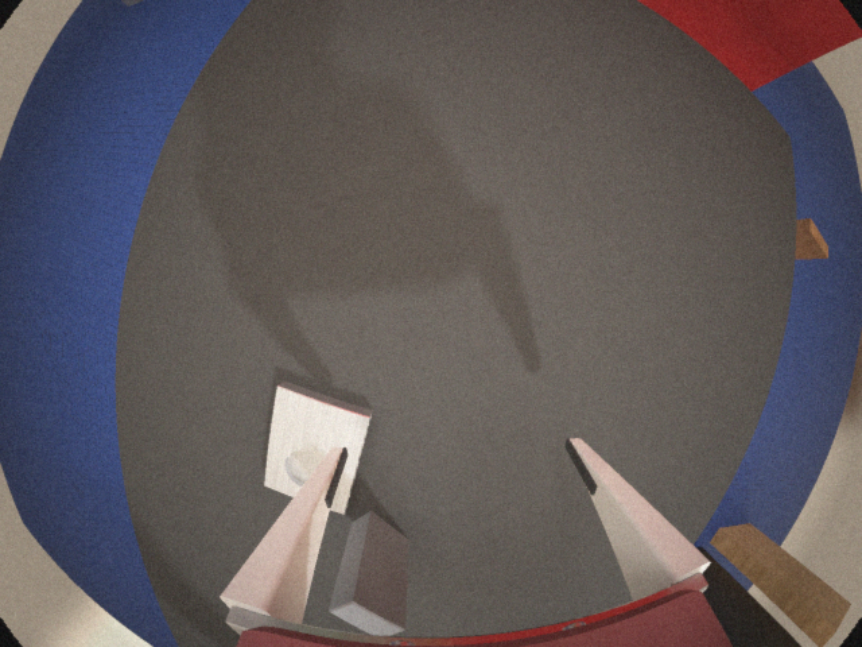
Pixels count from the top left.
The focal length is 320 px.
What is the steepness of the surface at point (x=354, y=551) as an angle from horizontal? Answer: 90 degrees.
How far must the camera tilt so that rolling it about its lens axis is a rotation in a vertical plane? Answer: 84 degrees.
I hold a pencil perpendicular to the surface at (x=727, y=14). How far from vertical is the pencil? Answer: 90 degrees.
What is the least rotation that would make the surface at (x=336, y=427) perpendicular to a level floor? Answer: 90 degrees.
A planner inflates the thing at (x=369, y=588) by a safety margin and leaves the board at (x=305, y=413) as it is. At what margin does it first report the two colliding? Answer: 1.1 centimetres.
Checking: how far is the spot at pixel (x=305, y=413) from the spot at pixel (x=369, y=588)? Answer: 9.0 centimetres.
